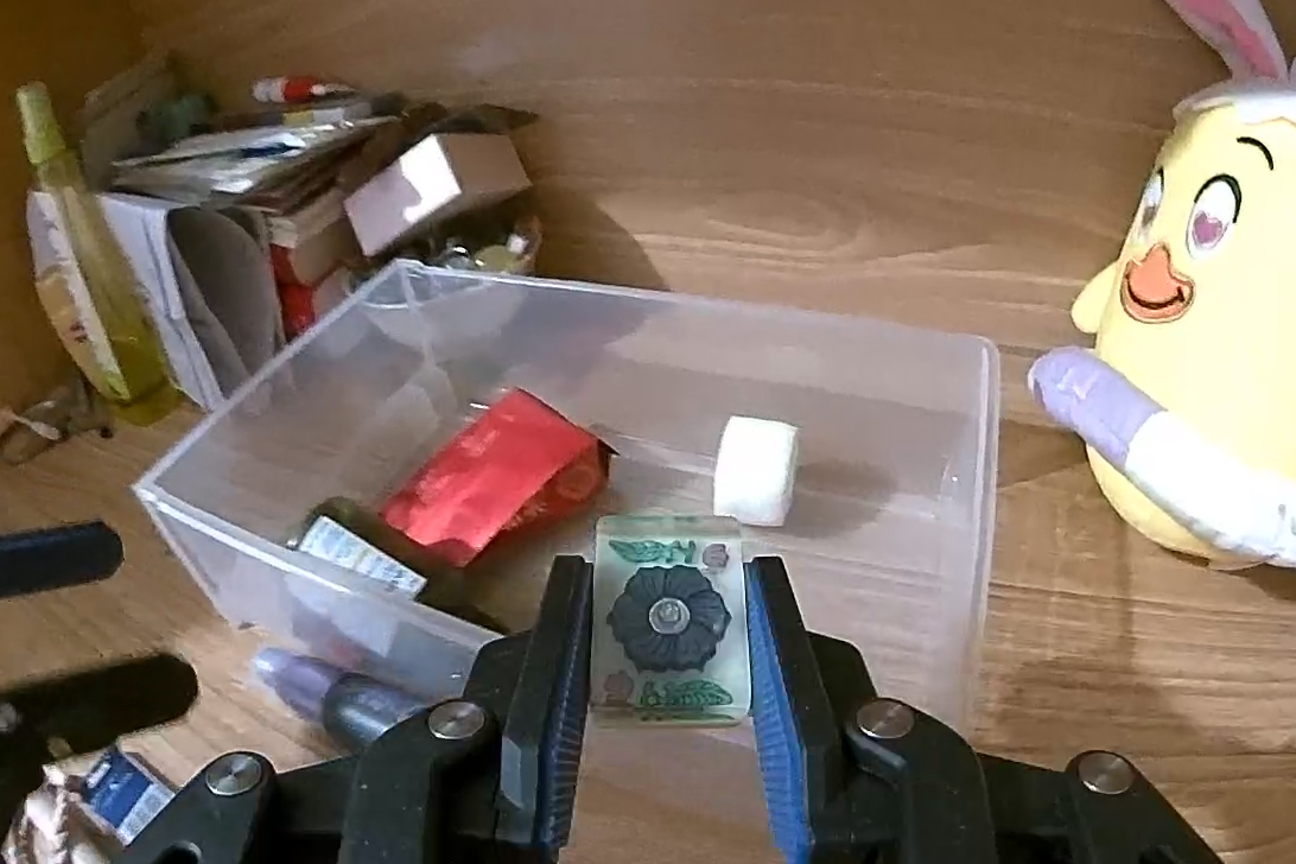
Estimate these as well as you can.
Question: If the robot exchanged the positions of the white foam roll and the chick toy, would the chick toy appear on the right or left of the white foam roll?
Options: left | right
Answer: left

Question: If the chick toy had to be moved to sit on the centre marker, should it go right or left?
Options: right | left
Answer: left

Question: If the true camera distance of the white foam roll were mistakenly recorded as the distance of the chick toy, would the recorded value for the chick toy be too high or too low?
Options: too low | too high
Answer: too high

